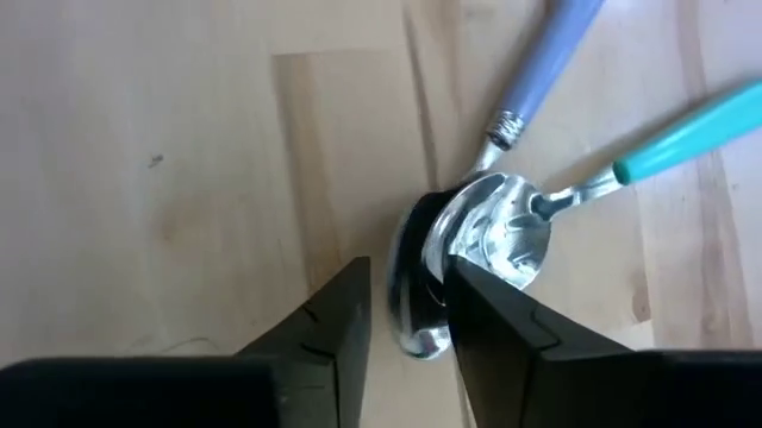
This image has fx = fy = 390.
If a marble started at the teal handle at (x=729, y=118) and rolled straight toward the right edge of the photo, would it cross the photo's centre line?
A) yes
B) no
B)

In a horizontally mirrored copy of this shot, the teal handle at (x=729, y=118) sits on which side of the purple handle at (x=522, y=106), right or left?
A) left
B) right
A)

